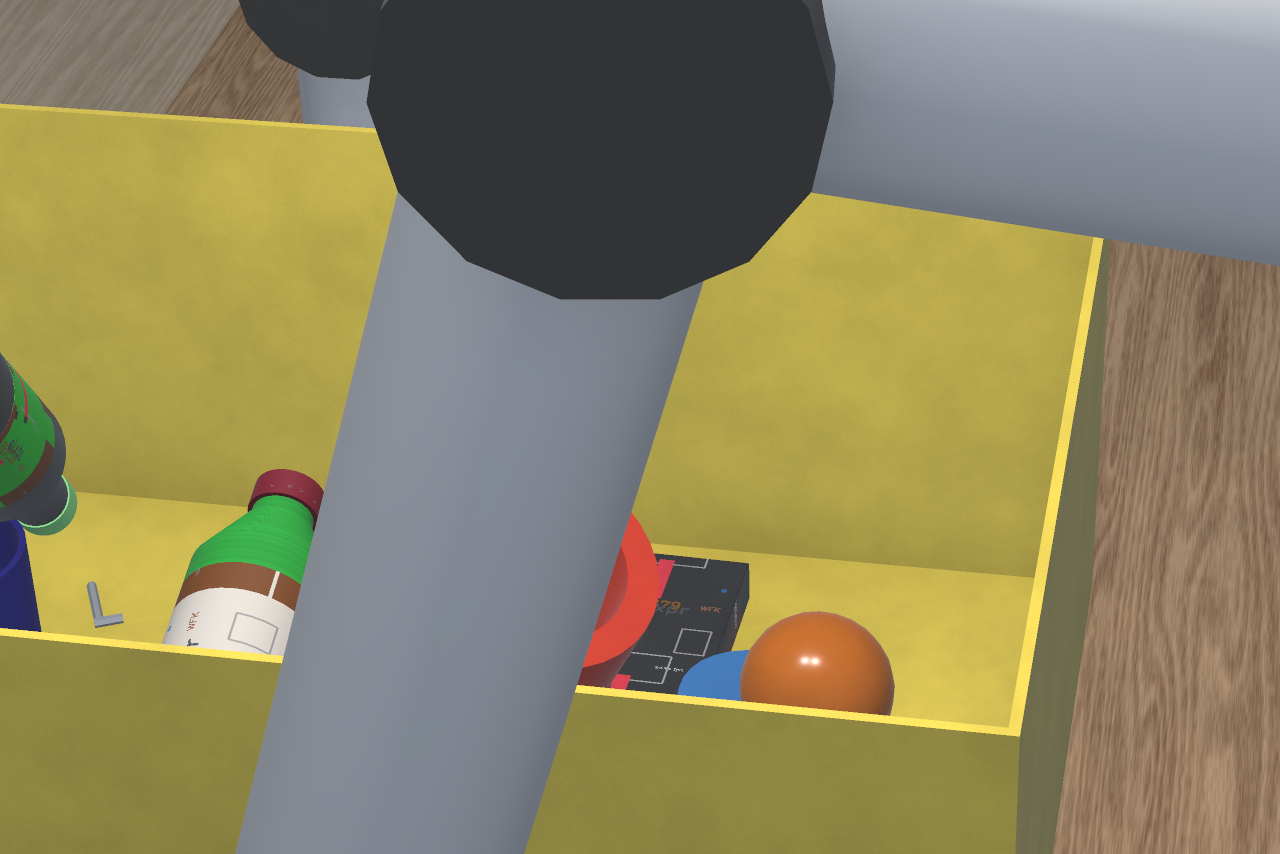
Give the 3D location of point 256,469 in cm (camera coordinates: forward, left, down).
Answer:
(158.1, 19.1, 2.1)

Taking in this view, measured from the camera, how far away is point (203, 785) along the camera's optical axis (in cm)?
116.3

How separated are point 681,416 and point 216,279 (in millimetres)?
232

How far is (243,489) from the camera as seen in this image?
159.0 centimetres

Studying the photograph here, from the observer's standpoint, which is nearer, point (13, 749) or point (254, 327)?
point (13, 749)

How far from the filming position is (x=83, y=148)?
1499 millimetres

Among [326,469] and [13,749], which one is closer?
[13,749]

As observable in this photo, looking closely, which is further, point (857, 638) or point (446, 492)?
point (857, 638)

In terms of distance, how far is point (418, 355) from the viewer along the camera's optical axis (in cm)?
82.3

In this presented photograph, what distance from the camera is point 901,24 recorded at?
2.479 feet

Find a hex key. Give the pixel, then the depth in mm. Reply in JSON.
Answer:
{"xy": [98, 609], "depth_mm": 1519}

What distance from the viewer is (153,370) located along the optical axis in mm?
1561

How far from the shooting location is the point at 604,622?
129.6 cm

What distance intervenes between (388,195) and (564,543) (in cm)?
65.1

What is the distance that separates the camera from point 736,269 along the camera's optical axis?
146.2 centimetres

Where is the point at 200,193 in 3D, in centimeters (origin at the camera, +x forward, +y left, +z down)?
(149.9, 20.7, -11.0)

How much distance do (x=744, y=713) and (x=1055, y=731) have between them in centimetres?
24.7

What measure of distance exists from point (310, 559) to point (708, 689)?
54.1 centimetres
